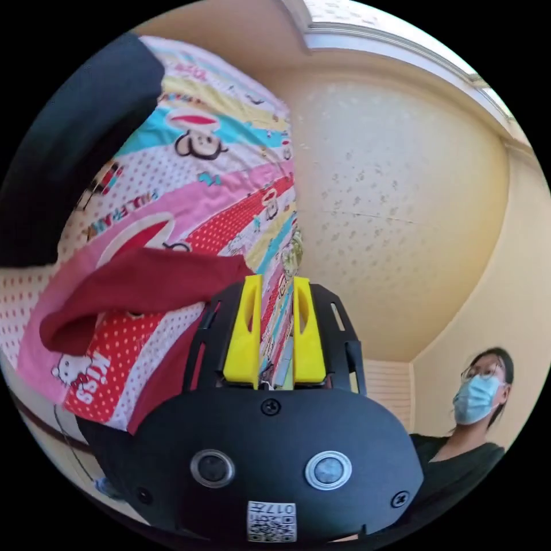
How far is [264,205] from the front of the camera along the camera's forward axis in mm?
673

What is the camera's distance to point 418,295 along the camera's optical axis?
1371 mm

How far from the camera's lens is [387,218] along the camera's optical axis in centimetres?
104.6

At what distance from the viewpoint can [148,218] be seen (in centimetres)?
21.8

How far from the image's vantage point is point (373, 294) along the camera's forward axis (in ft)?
5.059

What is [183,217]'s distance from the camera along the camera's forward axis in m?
0.296

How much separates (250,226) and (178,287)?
0.374 metres

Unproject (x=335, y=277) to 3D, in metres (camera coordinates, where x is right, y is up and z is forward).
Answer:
(0.564, 0.040, 1.547)

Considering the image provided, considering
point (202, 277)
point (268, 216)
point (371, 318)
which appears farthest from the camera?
point (371, 318)

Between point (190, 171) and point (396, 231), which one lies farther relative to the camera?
point (396, 231)

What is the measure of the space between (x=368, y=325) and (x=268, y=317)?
157.8 centimetres

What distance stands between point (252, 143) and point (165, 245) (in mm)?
507

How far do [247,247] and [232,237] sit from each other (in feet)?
0.346

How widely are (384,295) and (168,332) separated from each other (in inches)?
72.25

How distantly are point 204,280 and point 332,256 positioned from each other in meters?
1.267

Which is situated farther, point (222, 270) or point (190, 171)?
point (222, 270)

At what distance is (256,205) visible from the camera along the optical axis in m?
0.605

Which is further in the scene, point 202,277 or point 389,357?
point 389,357

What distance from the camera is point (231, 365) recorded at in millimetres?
65

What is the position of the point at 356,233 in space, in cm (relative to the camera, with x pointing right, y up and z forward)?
(63.6, 39.5, 120.5)

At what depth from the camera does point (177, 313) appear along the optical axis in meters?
0.305

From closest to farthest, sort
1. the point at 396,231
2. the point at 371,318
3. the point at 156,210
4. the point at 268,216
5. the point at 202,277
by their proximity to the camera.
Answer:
the point at 156,210, the point at 202,277, the point at 268,216, the point at 396,231, the point at 371,318

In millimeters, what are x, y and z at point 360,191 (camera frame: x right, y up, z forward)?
(598, 657, 993)
